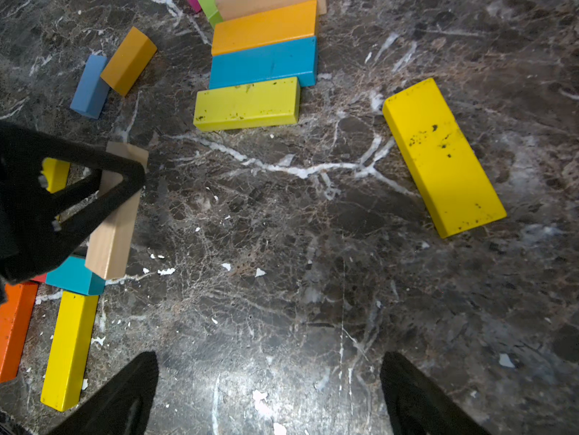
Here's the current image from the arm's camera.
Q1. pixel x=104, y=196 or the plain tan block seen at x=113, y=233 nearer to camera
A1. pixel x=104, y=196

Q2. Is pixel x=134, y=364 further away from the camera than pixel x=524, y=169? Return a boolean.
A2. false

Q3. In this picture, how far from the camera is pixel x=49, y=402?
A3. 19.0 cm

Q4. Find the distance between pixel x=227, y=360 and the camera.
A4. 17.7 cm

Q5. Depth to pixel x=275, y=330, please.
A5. 17.3 cm

